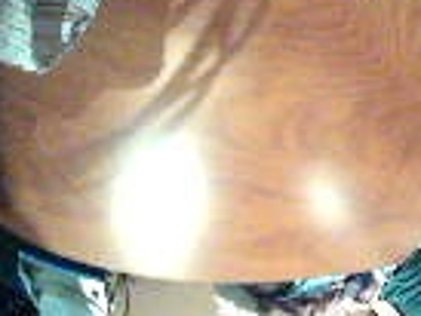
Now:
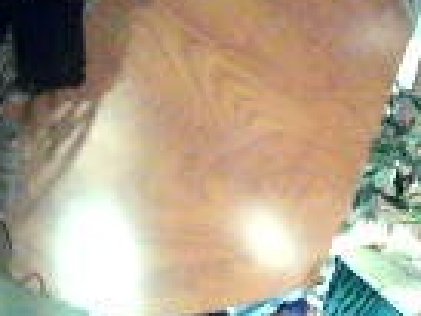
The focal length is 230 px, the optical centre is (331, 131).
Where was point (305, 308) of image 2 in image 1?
[368, 281]
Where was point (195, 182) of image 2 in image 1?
[359, 134]
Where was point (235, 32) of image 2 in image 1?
out of view
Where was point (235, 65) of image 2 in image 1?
out of view
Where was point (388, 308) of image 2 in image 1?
out of view
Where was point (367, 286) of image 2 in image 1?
out of view
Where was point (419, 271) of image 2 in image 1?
out of view
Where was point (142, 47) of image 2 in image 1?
out of view
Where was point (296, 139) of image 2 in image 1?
out of view
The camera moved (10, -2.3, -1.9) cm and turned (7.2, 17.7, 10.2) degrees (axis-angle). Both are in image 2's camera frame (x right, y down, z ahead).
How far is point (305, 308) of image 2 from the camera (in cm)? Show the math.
Same point in image 1: (368, 281)
Lens distortion: too large to triangulate
Depth ≈ 61.3 cm
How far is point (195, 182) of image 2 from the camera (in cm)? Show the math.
Same point in image 1: (359, 134)
Lens distortion: too large to triangulate
Depth ≈ 20.2 cm
